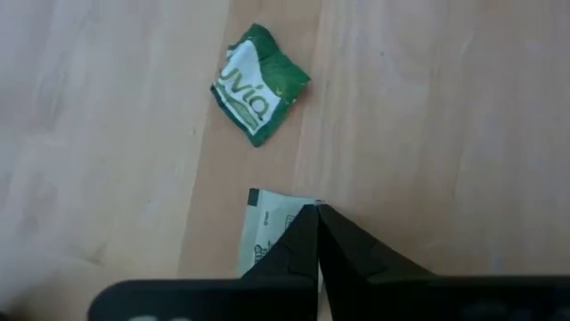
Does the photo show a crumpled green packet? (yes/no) Yes.
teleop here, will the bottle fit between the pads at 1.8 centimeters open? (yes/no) Not in view.
